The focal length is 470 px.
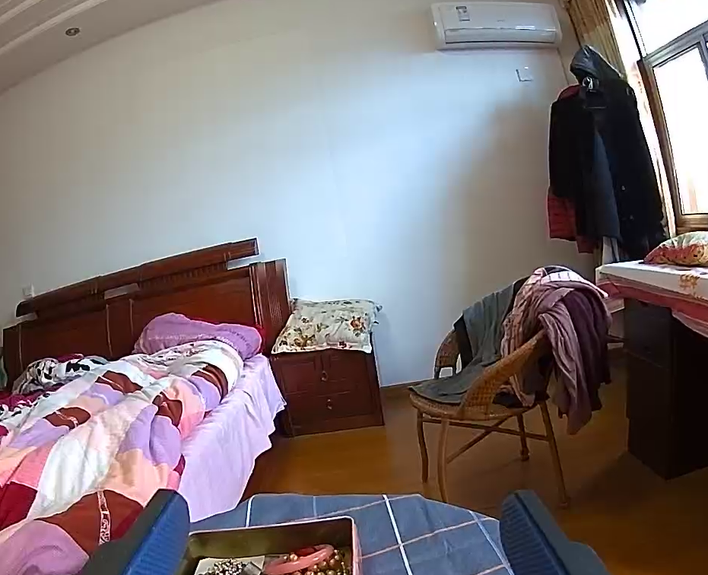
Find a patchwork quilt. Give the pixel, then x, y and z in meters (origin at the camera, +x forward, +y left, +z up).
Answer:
[49, 453], at (0.898, 0.738, -0.369)

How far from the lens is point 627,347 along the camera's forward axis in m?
1.536

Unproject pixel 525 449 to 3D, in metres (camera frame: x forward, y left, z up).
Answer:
(1.700, -0.695, -0.624)

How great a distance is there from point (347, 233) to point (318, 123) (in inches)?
26.91

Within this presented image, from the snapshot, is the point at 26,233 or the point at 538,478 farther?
the point at 26,233

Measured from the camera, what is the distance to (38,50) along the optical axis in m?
2.379

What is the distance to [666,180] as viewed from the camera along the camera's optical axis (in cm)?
218.3

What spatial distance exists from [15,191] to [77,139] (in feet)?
2.066

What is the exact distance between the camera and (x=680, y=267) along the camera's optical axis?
4.096 ft

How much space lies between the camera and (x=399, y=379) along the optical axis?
2666 mm

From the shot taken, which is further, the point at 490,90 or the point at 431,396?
the point at 490,90

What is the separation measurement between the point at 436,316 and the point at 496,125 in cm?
121.3

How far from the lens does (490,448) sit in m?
1.832

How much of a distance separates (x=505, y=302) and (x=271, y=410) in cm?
114.3

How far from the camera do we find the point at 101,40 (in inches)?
102.22

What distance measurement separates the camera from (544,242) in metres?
2.611

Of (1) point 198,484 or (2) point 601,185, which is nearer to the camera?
(1) point 198,484

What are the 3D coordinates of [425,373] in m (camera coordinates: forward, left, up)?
(2.664, -0.417, -0.491)

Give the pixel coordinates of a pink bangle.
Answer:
(300,563)
